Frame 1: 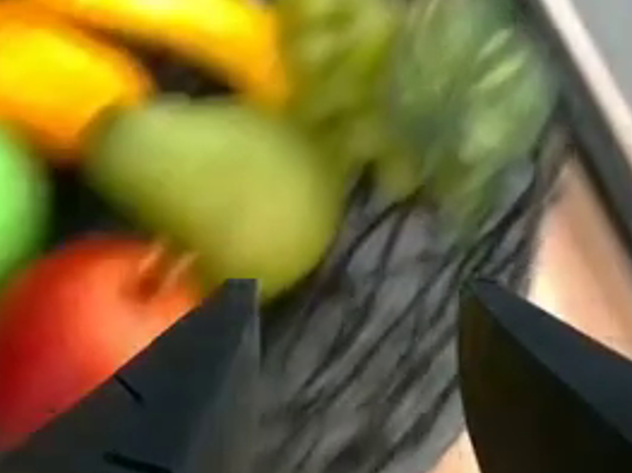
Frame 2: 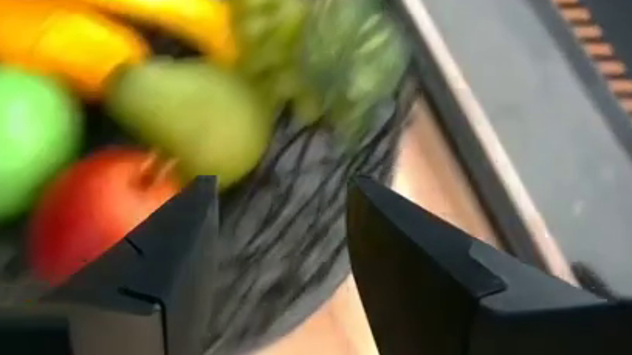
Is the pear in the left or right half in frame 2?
left
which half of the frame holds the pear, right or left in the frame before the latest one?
left
